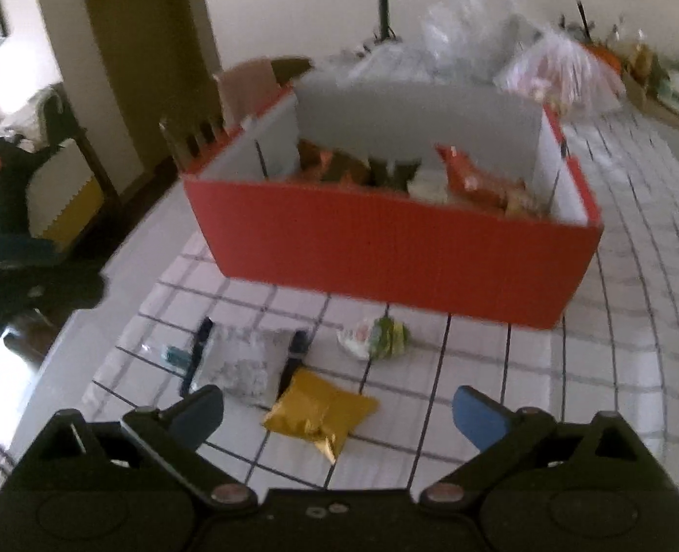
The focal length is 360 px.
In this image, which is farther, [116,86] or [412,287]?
[116,86]

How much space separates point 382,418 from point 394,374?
0.033m

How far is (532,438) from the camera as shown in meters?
0.069

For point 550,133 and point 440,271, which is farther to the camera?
point 550,133

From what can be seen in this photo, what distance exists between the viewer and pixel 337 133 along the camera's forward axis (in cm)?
39.7

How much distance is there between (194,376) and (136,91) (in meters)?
2.316

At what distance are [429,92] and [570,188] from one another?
0.612 ft

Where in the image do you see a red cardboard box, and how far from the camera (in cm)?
[396, 255], 22.9 cm

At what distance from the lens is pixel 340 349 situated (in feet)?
0.833

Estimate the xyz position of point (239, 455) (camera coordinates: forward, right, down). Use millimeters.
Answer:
(206, -64, 113)

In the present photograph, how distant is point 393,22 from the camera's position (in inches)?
34.07

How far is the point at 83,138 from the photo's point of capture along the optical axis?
1.436 metres

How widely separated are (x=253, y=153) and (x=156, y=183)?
211.4cm

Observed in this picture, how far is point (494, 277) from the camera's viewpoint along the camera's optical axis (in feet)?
0.707

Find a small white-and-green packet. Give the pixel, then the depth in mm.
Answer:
[376, 337], 239 mm

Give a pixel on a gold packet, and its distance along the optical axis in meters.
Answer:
(320, 413), 0.199 meters

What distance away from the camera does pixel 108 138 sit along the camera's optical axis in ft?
5.496

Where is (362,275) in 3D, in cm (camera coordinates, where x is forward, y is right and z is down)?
(25.6, 1.6, -0.1)

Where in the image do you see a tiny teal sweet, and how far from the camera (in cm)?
[175,355], 24.2 cm

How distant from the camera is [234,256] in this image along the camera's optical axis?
285 mm

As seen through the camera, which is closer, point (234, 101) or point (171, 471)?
point (171, 471)
